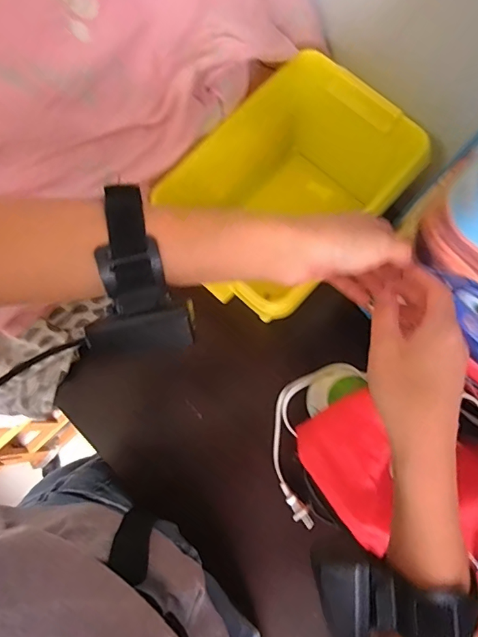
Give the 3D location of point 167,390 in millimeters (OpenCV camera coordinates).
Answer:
(-109, 110, 671)

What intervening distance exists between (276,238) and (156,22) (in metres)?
0.286

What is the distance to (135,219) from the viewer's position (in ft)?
0.825

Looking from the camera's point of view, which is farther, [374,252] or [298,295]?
[298,295]

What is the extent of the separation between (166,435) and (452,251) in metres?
0.498

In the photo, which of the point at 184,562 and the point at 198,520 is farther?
the point at 198,520

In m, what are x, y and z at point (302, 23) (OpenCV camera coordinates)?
(0.075, -0.347, 0.514)

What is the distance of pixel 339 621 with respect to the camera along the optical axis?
0.888ft

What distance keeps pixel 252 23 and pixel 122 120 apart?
0.169 meters

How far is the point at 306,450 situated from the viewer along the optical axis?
0.469 metres

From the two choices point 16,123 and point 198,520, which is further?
point 198,520

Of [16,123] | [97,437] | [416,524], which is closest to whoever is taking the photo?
[416,524]

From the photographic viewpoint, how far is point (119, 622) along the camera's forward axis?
27.7 cm

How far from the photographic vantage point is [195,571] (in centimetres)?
39.9

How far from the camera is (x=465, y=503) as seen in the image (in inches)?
17.13

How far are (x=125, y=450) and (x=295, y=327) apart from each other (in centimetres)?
31.3

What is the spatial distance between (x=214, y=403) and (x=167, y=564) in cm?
31.4

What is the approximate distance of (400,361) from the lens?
0.892 feet

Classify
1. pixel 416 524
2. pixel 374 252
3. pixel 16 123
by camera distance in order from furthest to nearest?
1. pixel 16 123
2. pixel 374 252
3. pixel 416 524

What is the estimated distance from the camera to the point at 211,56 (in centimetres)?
41.5

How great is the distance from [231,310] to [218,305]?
0.022 m

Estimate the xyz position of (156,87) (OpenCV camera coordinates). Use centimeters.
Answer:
(-8.0, -22.5, 42.8)

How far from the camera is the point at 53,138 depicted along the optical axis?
40.2cm
